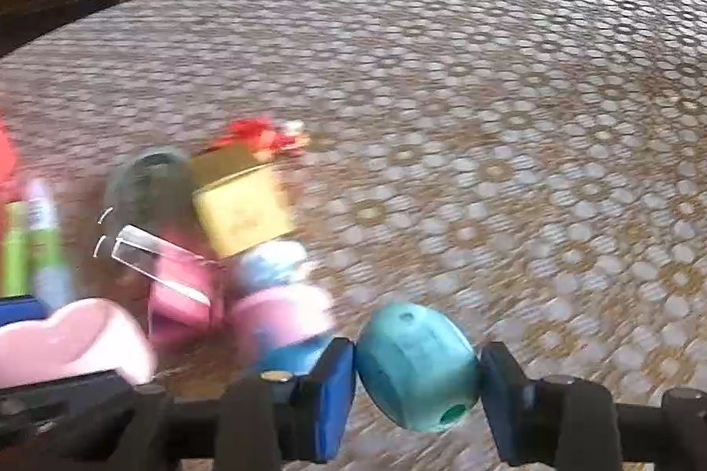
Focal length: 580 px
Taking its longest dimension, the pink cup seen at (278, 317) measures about 4.0 cm.
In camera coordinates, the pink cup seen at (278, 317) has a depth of 20.1 cm.
